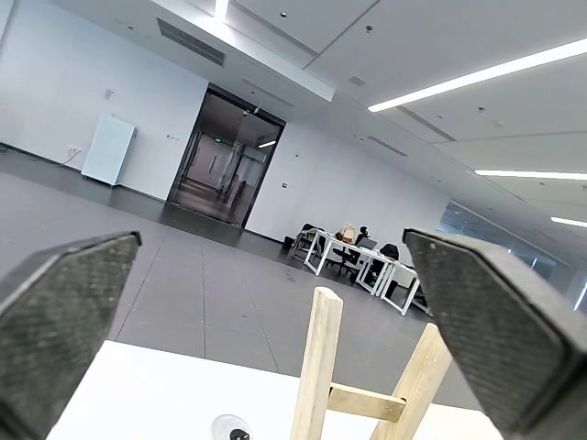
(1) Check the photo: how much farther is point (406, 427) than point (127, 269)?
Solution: about 23.1 centimetres
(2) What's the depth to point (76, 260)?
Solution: about 6.4 centimetres
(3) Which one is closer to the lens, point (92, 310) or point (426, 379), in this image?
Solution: point (92, 310)
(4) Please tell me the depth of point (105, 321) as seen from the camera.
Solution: about 7.7 centimetres
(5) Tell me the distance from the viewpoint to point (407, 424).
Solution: about 31.9 centimetres
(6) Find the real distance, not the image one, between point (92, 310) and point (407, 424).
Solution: about 37.3 centimetres
